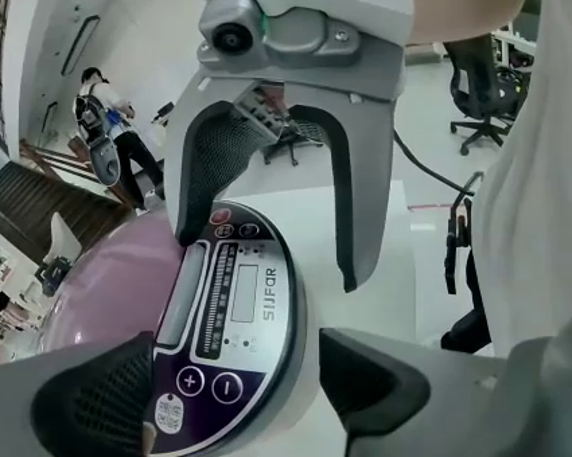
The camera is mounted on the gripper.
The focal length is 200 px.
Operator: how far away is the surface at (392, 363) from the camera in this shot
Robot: about 4.0 cm
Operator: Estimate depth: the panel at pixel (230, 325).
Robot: about 10.4 cm
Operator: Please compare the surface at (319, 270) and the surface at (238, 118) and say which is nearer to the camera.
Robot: the surface at (238, 118)
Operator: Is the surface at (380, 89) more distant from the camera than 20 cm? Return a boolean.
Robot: false
